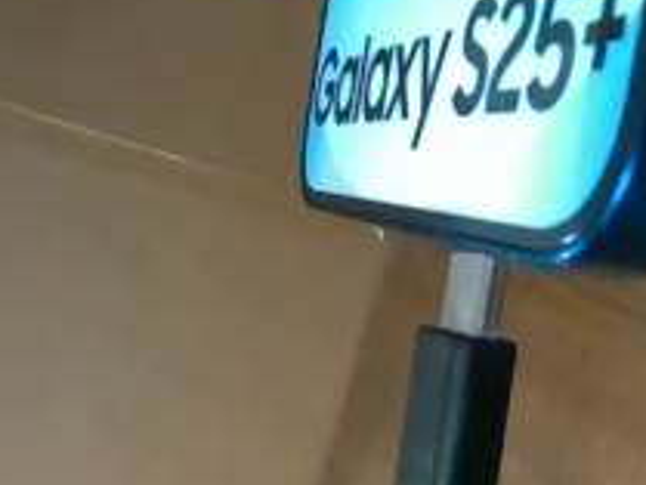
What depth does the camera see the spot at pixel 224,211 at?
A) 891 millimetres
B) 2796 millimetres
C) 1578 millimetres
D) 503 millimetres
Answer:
A
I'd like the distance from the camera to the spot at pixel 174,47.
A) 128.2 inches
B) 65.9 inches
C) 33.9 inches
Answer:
C
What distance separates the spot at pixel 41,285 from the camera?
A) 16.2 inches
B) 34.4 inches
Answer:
B
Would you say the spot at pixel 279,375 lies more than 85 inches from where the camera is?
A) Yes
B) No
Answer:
B
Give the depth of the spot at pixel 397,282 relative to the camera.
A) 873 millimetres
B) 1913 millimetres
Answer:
A
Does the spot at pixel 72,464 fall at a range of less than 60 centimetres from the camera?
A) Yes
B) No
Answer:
B
